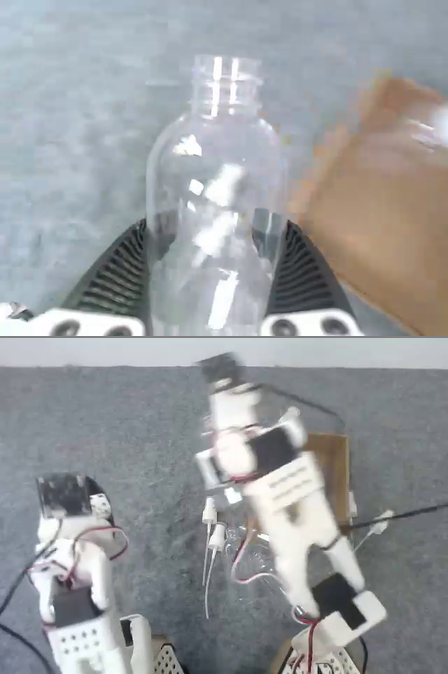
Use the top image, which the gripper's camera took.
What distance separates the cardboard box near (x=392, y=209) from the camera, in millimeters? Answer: 277mm.
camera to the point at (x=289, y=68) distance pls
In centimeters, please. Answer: 29.7cm.
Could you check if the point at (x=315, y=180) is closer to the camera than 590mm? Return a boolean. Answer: True
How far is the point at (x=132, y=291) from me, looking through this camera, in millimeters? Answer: 86mm.
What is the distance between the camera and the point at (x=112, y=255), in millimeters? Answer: 96mm.
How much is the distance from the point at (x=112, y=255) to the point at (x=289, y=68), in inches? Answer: 9.9in.
